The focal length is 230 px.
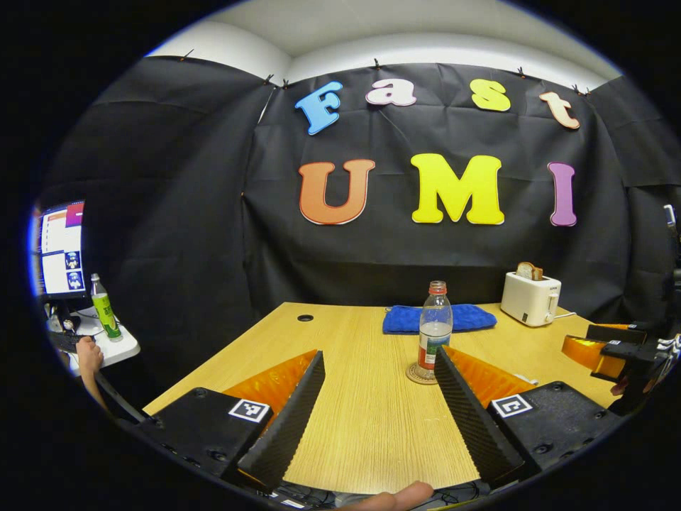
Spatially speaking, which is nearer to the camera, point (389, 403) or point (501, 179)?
point (389, 403)

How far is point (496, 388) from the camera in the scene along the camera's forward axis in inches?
2.90

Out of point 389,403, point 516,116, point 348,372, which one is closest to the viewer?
point 389,403

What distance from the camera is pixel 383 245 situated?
2.466 ft

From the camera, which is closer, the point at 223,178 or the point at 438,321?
the point at 438,321

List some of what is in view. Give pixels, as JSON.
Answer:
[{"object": "water bottle", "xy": [433, 328]}]

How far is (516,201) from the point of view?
608mm

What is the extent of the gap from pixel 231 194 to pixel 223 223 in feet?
0.449

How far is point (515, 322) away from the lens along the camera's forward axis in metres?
0.504

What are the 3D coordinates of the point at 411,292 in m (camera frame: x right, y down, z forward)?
(0.243, 0.143, 0.741)

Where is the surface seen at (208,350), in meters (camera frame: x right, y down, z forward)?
(-0.527, 0.395, 0.693)

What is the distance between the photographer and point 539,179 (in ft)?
1.816

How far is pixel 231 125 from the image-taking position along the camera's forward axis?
2.381 ft

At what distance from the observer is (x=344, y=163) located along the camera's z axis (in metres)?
0.794

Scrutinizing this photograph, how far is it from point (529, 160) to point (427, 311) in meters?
0.798

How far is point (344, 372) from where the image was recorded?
393 mm

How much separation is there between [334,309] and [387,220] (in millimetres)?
390

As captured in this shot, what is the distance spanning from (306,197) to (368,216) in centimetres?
25.4
